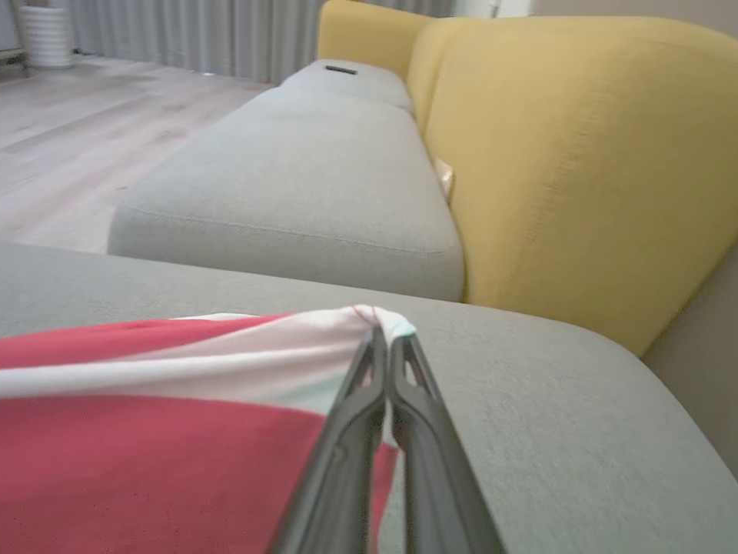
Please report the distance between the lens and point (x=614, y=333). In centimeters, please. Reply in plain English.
The photo places point (x=614, y=333) at a depth of 56.6 cm.
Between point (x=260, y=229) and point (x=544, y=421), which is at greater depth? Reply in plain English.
Seen from the camera, of point (x=260, y=229) and point (x=544, y=421) the further one is point (x=260, y=229).
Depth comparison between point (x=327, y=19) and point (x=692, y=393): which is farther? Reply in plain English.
Between point (x=327, y=19) and point (x=692, y=393), the one lying at greater depth is point (x=327, y=19).
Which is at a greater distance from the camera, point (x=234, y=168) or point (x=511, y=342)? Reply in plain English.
Ranking point (x=234, y=168) and point (x=511, y=342) by depth, the farther comes out as point (x=234, y=168).
